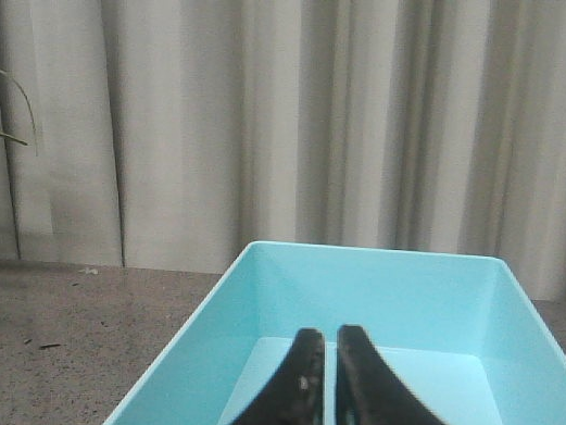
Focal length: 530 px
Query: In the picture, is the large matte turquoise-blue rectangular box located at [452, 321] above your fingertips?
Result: yes
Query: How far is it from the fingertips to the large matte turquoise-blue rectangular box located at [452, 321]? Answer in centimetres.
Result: 42.4 cm
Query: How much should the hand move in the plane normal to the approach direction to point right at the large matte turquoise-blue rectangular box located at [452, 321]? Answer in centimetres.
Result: right 12.5 cm, then down 18.5 cm
